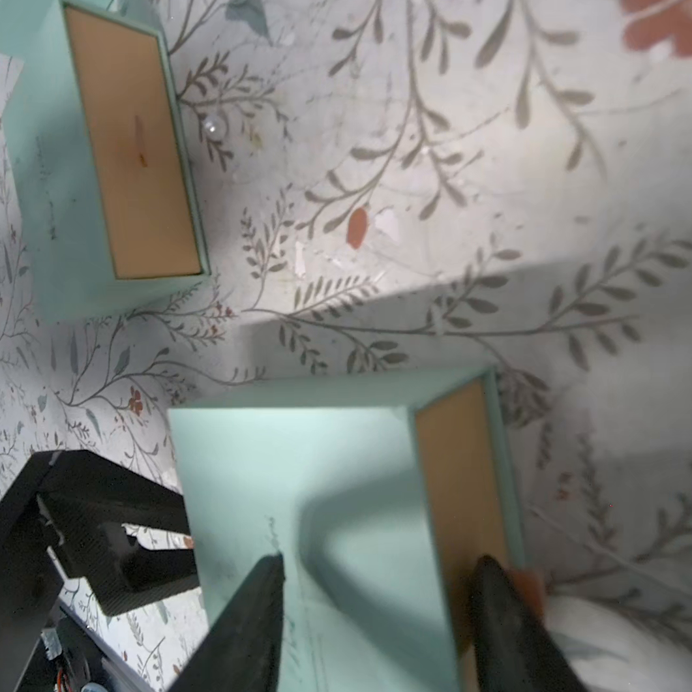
### how far the mint cardboard box seen at column 92, row 120 from gripper fingers
No need to be exact.
160 millimeters

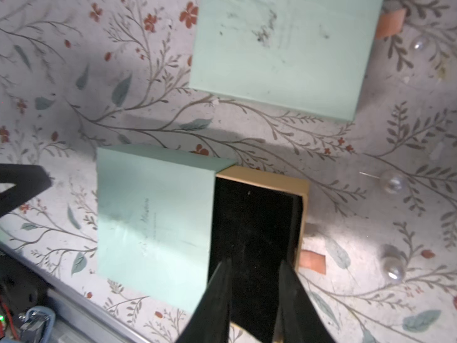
### how far the mint cardboard box seen at column 188, row 209 from gripper fingers
No need to be exact.
56 millimeters

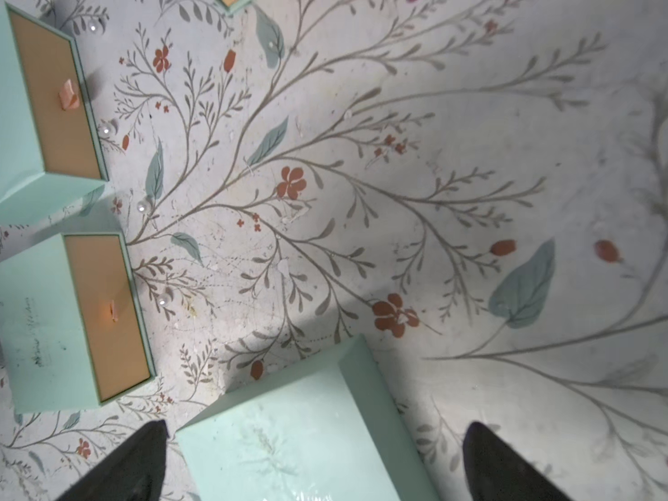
### how far the mint-green jewelry box seen at column 24, row 148 from gripper fingers
No need to be exact.
212 millimeters

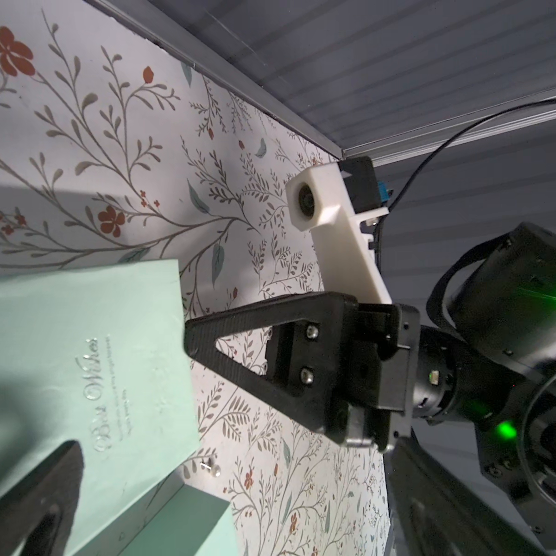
### how far the mint-green jewelry box seen at column 47, row 357 from gripper fingers
No need to be exact.
67 millimeters

